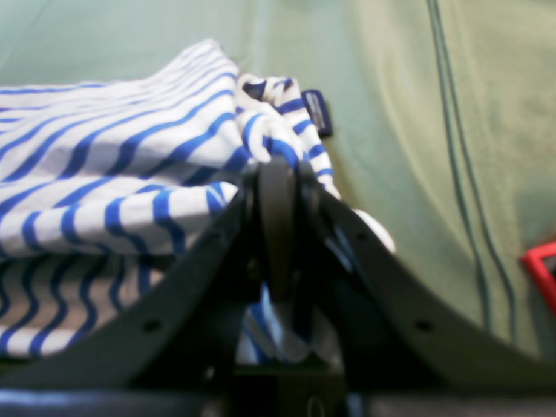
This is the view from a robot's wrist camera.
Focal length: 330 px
Q: what is distance of point x=544, y=135 to the camera
Answer in a sentence.
A: It's 16.5 cm away.
Q: Give the 3D distance separating point x=276, y=201 and point x=400, y=289. Tell me briefly.
A: Best guess: 4.4 cm.
Q: Tell me: point x=77, y=37 or point x=553, y=90, which is nearer the camera? Tell me briefly.
A: Should be point x=553, y=90.
Q: what is distance of point x=544, y=328 to the camera
Tell me briefly.
A: About 12.4 cm.
Q: Checking: how far is point x=507, y=283 from my camera right now? Tell me briefly.
A: Around 13.5 cm.
Q: Check which of point x=276, y=201 and point x=400, y=289 is farther from the camera. Answer in a sentence.
A: I think point x=276, y=201.
